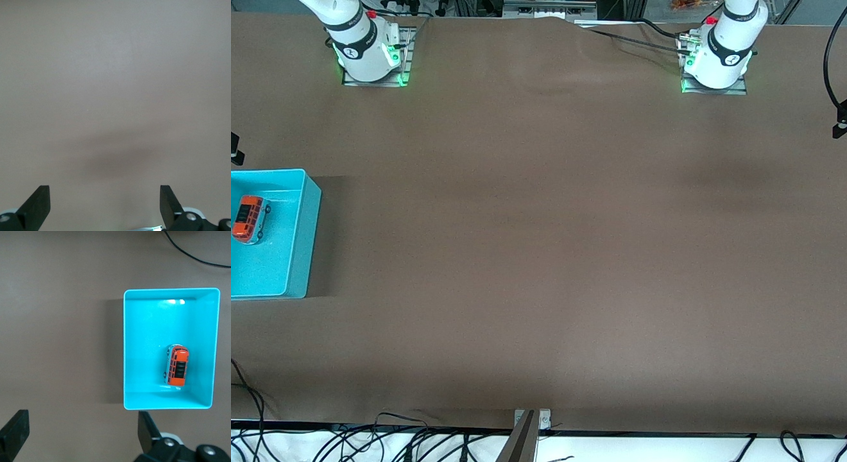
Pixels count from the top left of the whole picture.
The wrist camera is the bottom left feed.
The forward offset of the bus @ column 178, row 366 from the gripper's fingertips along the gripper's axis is 0.37 metres.
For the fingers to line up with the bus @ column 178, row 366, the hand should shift 0.25 metres right.
